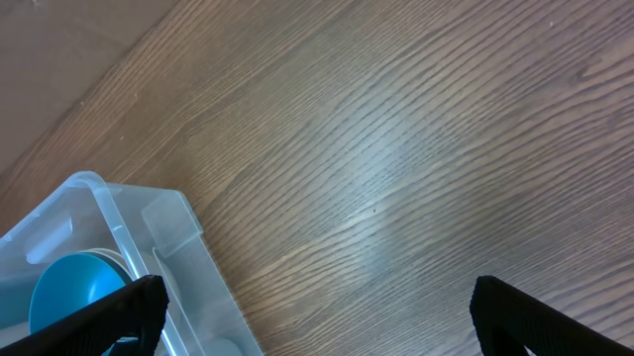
Horizontally, the container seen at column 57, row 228 is offset from the gripper to the left.
The gripper's remaining advance to be level with the container is 23.4 cm.
